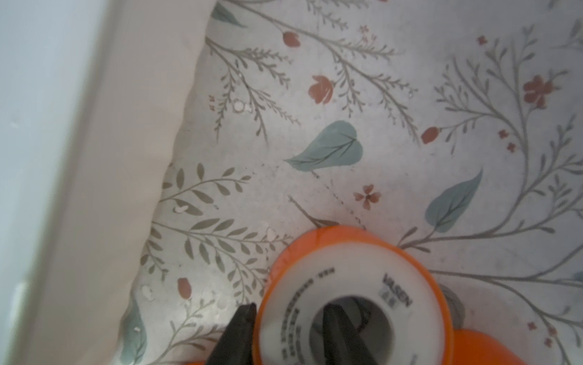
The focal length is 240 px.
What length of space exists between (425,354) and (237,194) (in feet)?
0.303

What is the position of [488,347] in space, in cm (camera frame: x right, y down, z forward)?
(8.4, 6.5, 10.2)

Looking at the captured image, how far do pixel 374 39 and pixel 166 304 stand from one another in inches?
5.82

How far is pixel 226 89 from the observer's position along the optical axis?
107 mm

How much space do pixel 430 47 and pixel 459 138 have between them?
0.133 feet

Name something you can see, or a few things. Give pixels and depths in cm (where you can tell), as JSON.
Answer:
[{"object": "storage box", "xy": [72, 160]}, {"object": "tabletop", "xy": [430, 87], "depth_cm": 10.8}]

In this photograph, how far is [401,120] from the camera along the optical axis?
0.109 meters

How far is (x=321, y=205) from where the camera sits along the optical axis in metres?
0.109

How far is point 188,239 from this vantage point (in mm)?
109

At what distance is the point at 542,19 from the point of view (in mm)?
108

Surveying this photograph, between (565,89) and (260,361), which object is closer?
(260,361)

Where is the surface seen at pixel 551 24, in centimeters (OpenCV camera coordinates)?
(11.6, -6.6, 10.8)

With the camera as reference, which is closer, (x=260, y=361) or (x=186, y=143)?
(x=260, y=361)

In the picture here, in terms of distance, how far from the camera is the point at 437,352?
0.281 feet

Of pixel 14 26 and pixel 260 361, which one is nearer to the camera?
pixel 260 361

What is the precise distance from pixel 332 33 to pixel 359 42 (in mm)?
12

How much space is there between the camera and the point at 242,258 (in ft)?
0.360

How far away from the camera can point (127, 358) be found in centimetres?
11.1
